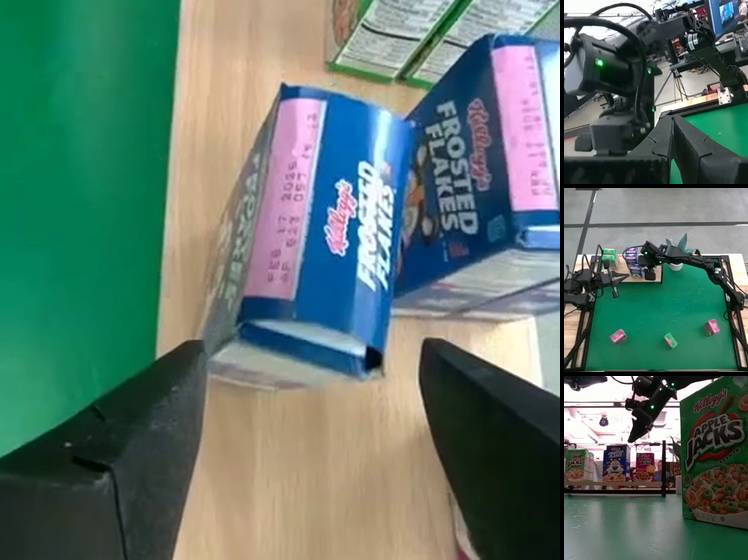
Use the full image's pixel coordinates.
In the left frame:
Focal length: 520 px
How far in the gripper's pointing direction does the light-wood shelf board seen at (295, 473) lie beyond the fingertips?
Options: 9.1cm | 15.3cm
9.1cm

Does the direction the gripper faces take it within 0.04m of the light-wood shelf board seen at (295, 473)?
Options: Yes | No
No

